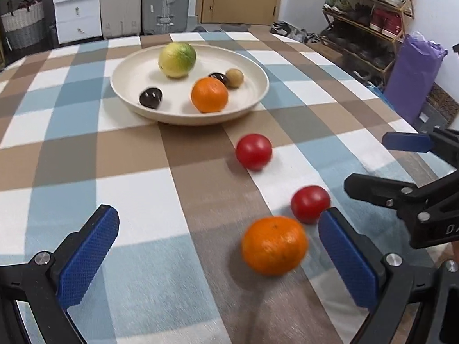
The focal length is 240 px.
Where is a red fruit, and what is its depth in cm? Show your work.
Location: (254, 149)
Edge pixels: (239, 141), (269, 161)
Size in the image = √((269 - 239)² + (161 - 141)²) = 36 px
Actual size ≈ 3.1 cm
Depth = focal length · actual size / size in the image = 240 · 3.1 / 36 = 20.7 cm
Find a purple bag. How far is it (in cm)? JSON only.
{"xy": [408, 80], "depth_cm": 104.5}
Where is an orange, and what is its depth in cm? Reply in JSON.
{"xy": [274, 244], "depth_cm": 12.5}
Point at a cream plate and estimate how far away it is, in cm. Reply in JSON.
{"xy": [139, 72], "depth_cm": 31.7}
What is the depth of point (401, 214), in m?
0.106
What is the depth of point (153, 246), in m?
0.149
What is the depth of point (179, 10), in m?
1.570
